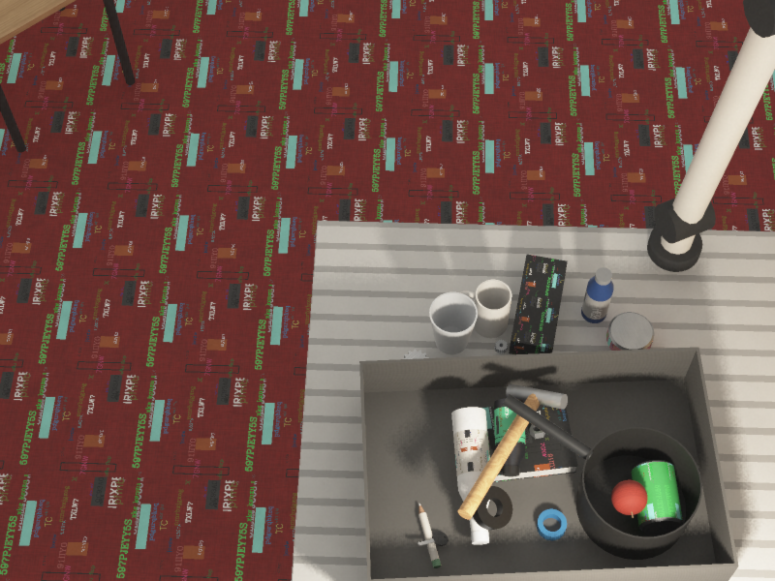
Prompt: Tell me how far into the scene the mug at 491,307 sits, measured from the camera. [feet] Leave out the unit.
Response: 8.2

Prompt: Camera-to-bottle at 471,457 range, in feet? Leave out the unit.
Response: 7.4

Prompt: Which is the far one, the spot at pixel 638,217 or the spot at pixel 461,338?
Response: spot at pixel 638,217

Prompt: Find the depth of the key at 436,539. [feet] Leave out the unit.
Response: 7.5

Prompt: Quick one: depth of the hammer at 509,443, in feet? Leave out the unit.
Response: 7.4

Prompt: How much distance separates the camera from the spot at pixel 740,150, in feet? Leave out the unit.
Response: 12.5

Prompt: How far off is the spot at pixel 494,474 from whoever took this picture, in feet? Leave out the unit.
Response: 7.3

